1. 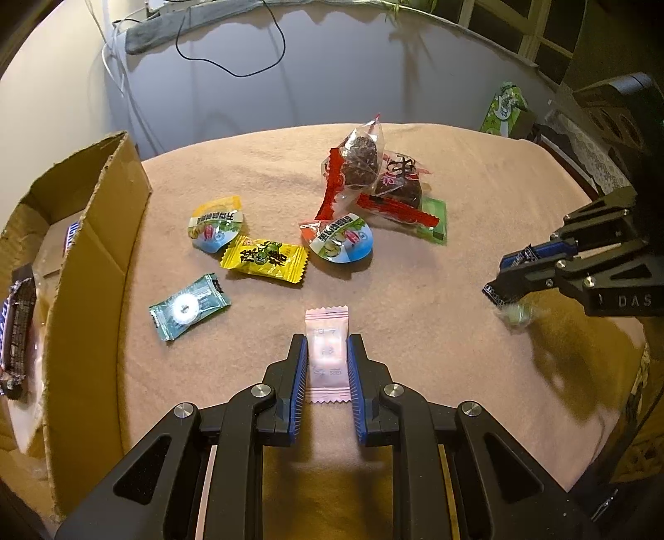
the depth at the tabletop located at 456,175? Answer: Approximately 21.3 cm.
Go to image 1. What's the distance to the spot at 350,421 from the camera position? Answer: 10.6 cm from the camera.
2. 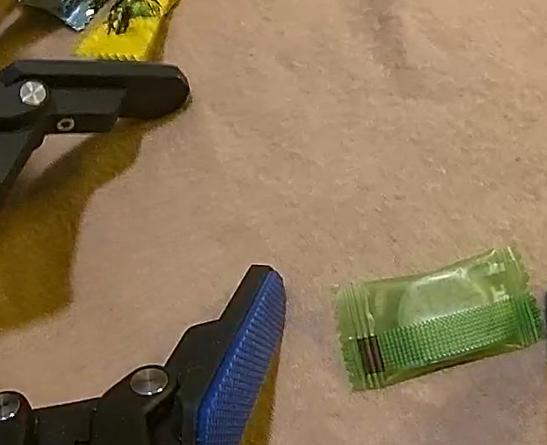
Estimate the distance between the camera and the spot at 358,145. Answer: The camera is 13.4 cm from the spot at 358,145.
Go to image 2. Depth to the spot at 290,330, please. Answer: Close to 12.5 cm.
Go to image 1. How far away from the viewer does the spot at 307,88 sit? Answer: It's 51.1 cm away.
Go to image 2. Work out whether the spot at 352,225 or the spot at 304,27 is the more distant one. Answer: It would be the spot at 304,27.
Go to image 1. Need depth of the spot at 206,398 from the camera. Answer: Somewhere near 10.5 cm.
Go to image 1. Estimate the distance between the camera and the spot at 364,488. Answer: Looks like 8.8 cm.
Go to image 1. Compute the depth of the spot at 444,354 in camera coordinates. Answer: Somewhere near 12.6 cm.
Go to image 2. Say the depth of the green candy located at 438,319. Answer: Maybe 11.3 cm.
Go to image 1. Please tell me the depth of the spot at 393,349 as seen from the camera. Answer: It's roughly 12.7 cm from the lens.
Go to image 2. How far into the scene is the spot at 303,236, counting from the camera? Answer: I'd say 13.1 cm.
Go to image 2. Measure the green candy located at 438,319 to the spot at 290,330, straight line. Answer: It's about 3.5 cm.
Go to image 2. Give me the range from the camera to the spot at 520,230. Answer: The depth is 11.7 cm.
